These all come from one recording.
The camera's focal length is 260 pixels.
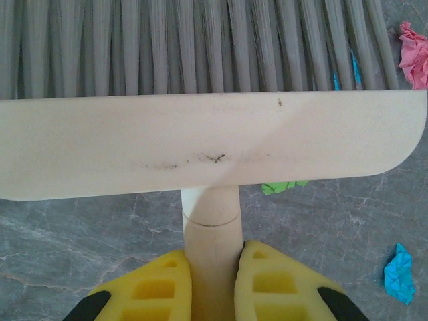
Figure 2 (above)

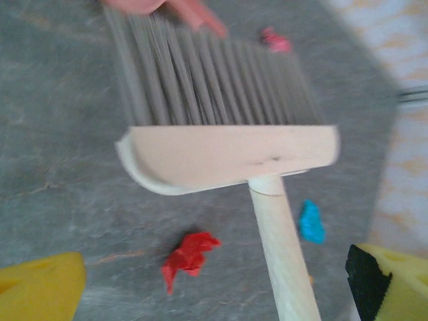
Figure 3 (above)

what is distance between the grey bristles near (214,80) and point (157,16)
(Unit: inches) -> ~9.3in
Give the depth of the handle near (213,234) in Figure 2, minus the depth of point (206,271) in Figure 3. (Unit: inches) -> -11.7in
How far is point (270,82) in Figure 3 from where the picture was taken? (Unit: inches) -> ~6.6in
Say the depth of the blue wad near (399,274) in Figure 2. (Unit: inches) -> ~15.2in
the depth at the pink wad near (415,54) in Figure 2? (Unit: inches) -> ~12.4in
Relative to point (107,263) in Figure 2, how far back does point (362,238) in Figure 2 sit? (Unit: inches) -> ~4.4in
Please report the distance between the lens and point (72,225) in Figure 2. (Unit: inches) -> ~9.2in
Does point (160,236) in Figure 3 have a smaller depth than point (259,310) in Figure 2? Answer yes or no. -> no
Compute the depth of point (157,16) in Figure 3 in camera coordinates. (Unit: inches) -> ~12.6in
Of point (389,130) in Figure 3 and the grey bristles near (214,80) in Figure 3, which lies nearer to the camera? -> the grey bristles near (214,80) in Figure 3
